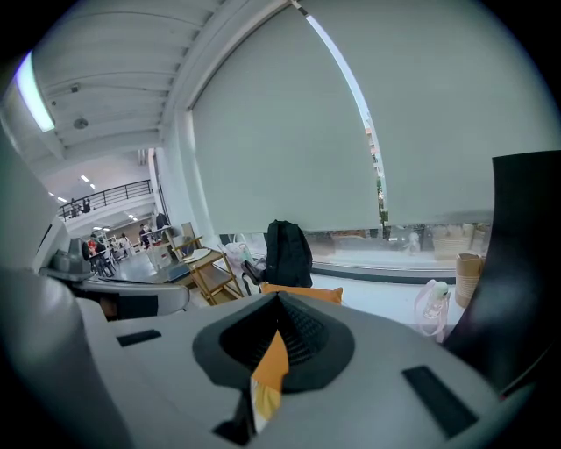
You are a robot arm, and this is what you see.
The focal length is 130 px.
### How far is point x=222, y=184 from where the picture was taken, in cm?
117.3 cm

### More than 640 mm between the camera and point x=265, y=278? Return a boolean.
True

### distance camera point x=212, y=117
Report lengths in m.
0.987 m

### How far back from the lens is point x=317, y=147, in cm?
60.7 cm

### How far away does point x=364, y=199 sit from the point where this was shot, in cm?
57.4 cm

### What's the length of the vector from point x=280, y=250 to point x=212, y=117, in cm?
138.7 cm

